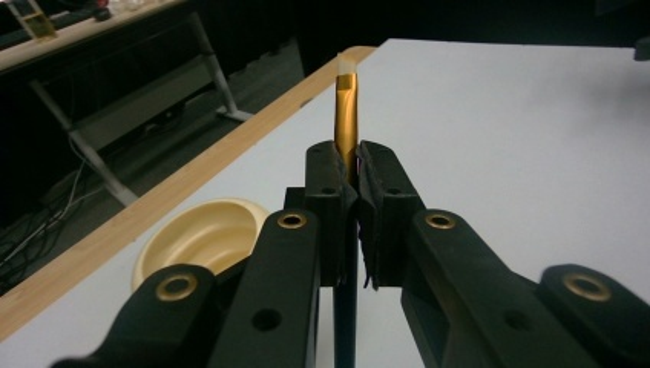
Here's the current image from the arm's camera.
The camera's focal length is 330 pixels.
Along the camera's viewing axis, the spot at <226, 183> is 43 cm out.
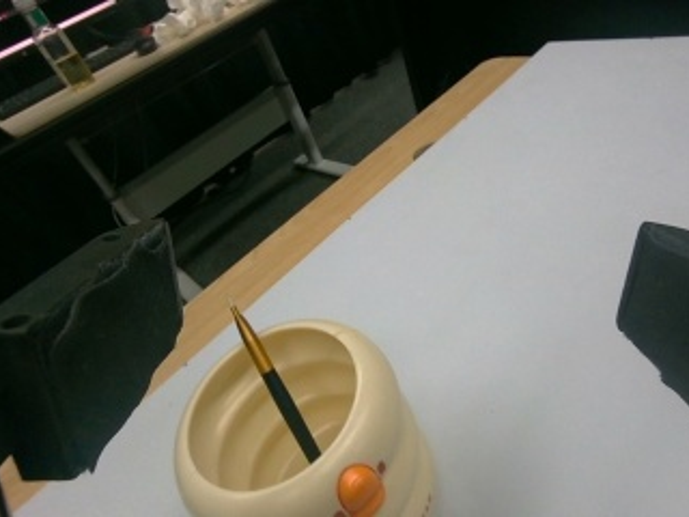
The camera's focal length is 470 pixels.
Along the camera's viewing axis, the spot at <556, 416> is 25 cm out.
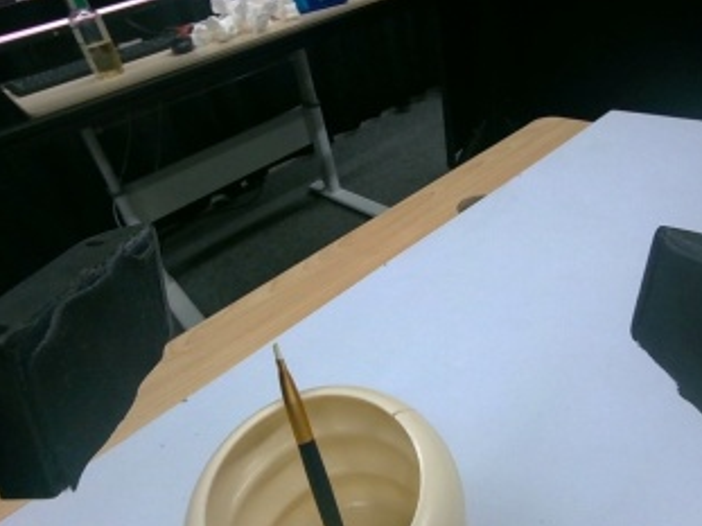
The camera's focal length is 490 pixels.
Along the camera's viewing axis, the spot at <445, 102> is 150 cm out.
